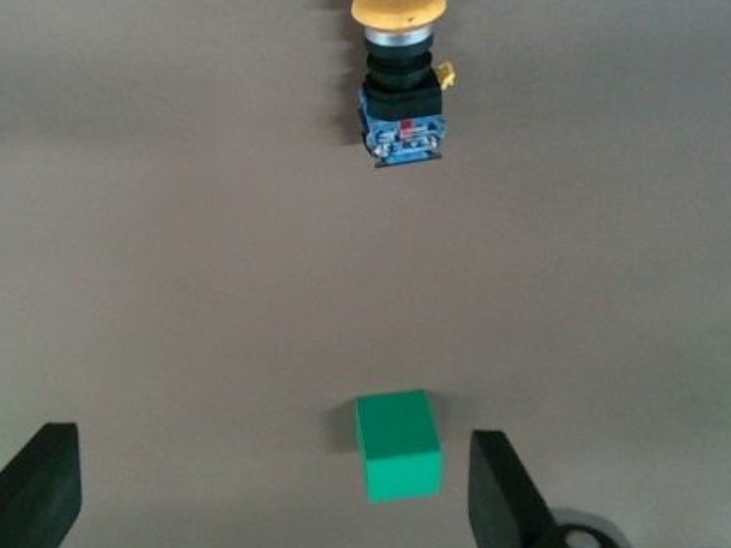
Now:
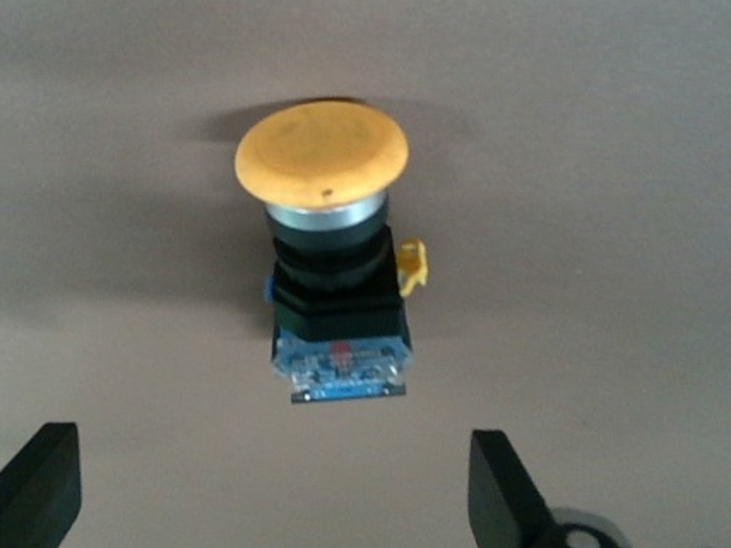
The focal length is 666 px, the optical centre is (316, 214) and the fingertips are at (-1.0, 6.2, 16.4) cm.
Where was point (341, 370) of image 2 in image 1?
[405, 141]
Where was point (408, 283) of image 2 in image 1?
[443, 83]
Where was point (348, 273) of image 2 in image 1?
[413, 73]
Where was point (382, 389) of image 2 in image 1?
[429, 154]
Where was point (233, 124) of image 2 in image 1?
out of view
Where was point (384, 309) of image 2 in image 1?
[431, 96]
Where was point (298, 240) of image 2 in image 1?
[388, 53]
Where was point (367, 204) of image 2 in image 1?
[426, 30]
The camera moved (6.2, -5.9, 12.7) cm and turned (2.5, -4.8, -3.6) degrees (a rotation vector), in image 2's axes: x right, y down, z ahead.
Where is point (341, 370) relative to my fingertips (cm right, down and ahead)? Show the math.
Same point in image 1: (405, 141)
Lens distortion: small
With the camera's turn undone = (405, 141) rotated by (-2.5, 4.8, 3.6) degrees = (466, 177)
Parallax in y = 177 - 370 = -193 px
Pixels from centre = 177 - 214 = -37 px
Depth = (focal length * move down - pixels from centre * move ahead) / parallax = (666 * (-5.9) - (-37) * 12.7) / (-193) = (-3929.4 - (-469.9)) / (-193) = -3459.5 / (-193) = 17.9 cm
Right of the camera = (x - centre x) * depth / focal length = (341 - 316) * 17.9 / 666 = 0.7 cm
Down from the camera = (y - centre y) * depth / focal length = (370 - 214) * 17.9 / 666 = 4.2 cm
Offset = (right, down, depth) - fingertips = (0.7, 4.2, 17.9) - (-1.0, 6.2, 16.4) = (1.7, -2.0, 1.5) cm
Between the fingers? no
